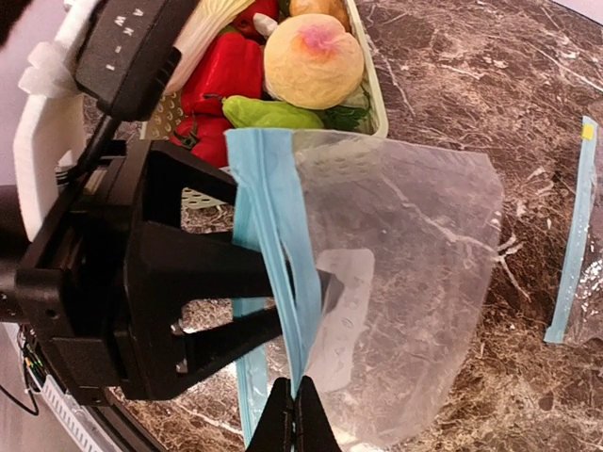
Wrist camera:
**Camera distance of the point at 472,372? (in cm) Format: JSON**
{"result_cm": 21.4}

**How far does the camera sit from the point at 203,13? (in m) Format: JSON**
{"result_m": 0.233}

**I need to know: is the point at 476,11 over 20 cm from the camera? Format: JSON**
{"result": true}

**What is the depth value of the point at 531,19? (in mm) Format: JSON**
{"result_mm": 264}

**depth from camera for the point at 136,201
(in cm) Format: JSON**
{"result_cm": 9.4}

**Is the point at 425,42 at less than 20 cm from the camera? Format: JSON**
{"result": false}

